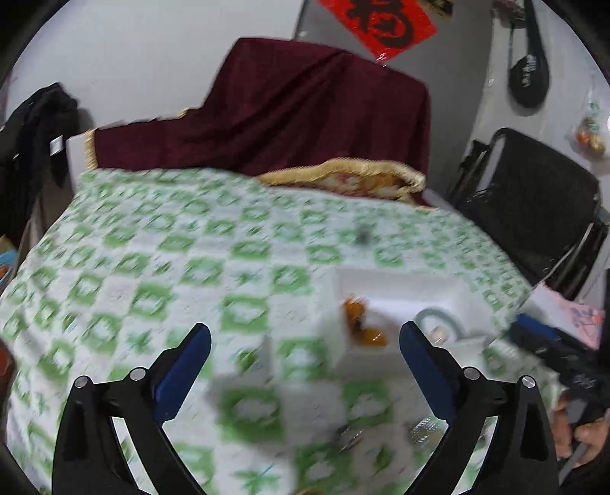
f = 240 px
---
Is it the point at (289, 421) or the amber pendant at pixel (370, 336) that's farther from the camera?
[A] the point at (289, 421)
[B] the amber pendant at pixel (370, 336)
B
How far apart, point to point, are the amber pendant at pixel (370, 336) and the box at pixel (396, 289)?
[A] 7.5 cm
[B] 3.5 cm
A
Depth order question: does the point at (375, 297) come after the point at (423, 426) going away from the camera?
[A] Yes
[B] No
A
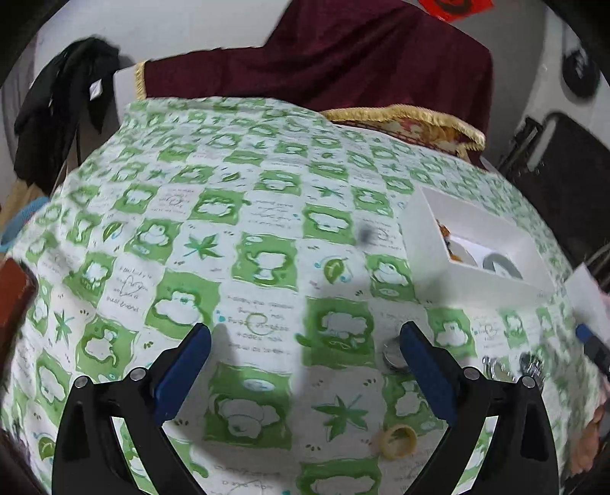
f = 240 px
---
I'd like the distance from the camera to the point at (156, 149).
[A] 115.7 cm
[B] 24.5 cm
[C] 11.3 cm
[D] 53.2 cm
B
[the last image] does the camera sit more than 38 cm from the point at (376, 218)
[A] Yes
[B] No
B
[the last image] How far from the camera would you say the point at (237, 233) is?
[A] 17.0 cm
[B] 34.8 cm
A
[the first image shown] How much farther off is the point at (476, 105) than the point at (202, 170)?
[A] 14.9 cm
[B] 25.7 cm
B
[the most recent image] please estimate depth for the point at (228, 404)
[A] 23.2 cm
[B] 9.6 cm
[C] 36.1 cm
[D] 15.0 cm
B
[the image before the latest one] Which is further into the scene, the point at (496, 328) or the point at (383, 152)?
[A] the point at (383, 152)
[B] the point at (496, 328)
A
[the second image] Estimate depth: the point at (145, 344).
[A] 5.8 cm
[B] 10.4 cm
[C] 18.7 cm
B
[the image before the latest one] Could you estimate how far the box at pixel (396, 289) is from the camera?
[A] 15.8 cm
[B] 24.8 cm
B
